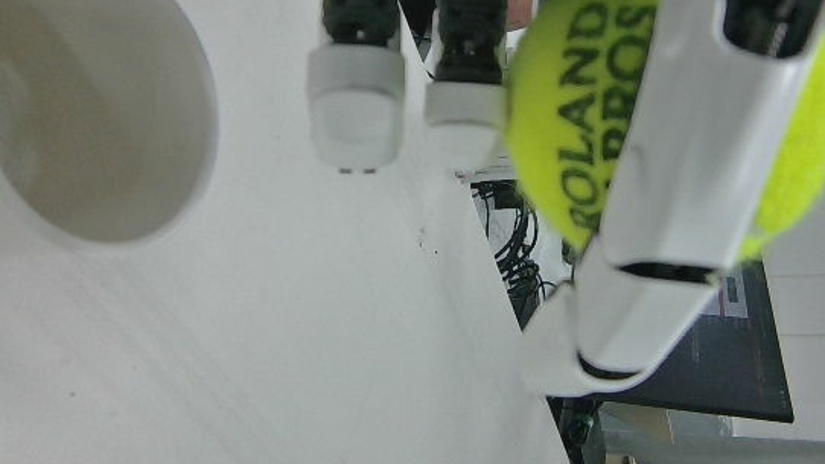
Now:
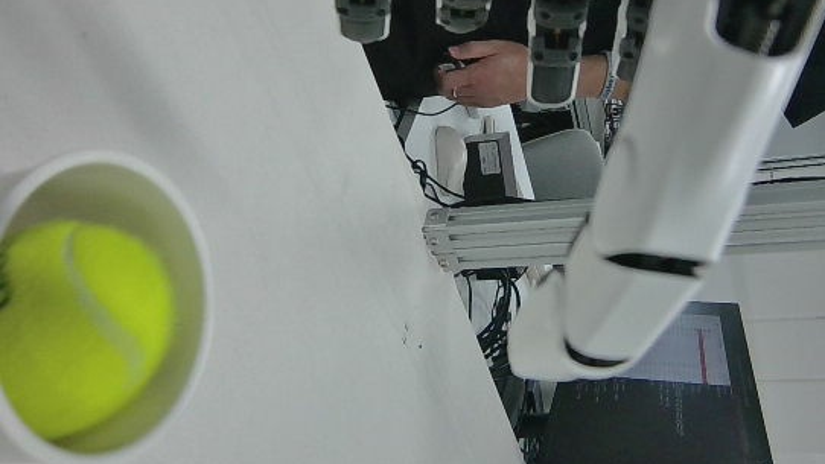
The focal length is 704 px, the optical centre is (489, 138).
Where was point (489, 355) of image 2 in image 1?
[506, 278]
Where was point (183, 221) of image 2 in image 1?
[184, 37]
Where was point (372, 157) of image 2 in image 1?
hidden
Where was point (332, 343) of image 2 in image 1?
[346, 232]
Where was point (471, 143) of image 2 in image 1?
hidden
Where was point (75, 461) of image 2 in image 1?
[74, 246]
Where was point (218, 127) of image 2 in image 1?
out of view
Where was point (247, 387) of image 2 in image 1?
[260, 258]
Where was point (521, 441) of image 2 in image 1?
hidden
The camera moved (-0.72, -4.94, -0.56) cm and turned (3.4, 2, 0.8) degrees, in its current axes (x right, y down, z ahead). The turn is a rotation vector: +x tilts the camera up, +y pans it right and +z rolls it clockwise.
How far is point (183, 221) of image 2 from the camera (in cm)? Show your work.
Match in image 1: (184, 37)
Lens distortion: small
Without the rotation = (184, 37) rotated by (-3.4, -2, -0.8) degrees = (155, 83)
Parallax in y = 83 - 221 = -138 px
Pixels from centre = 83 - 138 = -55 px
Depth = (focal length · move down - pixels from centre · move ahead) / parallax = (704 · (-4.94) - (-55) · (-0.56)) / (-138) = (-3477.76 - 30.8) / (-138) = -3508.56 / (-138) = 25.4 cm
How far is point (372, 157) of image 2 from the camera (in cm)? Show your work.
Match in image 1: hidden, so can't triangulate
Depth ≈ 60.9 cm
